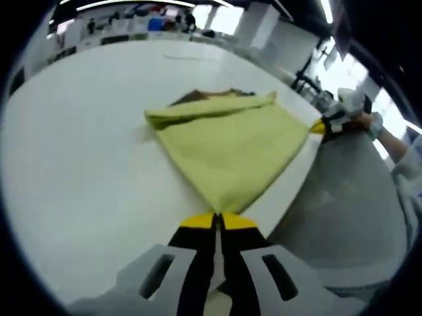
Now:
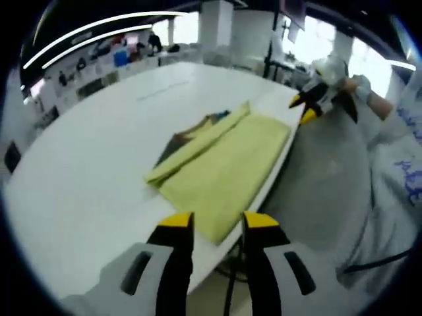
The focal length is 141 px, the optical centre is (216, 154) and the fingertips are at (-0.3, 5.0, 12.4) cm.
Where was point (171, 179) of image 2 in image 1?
[178, 129]
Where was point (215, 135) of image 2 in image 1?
[237, 105]
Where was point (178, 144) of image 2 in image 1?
[196, 98]
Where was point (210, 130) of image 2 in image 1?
[232, 100]
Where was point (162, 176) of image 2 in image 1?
[169, 120]
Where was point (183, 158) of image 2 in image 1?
[201, 112]
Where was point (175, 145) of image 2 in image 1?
[193, 98]
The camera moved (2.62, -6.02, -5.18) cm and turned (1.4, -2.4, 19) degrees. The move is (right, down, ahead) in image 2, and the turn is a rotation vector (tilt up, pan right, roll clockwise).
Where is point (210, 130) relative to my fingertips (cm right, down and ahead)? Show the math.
In image 1: (232, 100)
Lens distortion: too large to triangulate
Depth ~ 34.1 cm
Right of the camera = (x - centre x) * depth / focal length = (210 - 216) * 34.1 / 141 = -1.5 cm
Down from the camera = (y - centre y) * depth / focal length = (130 - 154) * 34.1 / 141 = -5.8 cm
Offset = (right, down, depth) - fingertips = (-1.5, -5.8, 34.1) - (-0.3, 5.0, 12.4) = (-1.2, -10.8, 21.7) cm
If I closed now, would that point be between the fingertips? no
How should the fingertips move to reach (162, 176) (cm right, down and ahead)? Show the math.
In image 1: (169, 120)
Lens distortion: too large to triangulate
Depth ~ 23.4 cm
Right of the camera ~ -9.6 cm
Down from the camera ~ 4.0 cm
Offset = (right, down, depth) - fingertips = (-9.6, 4.0, 23.4) - (-0.3, 5.0, 12.4) = (-9.3, -1.0, 11.0) cm
If I closed now, would that point be between the fingertips? no
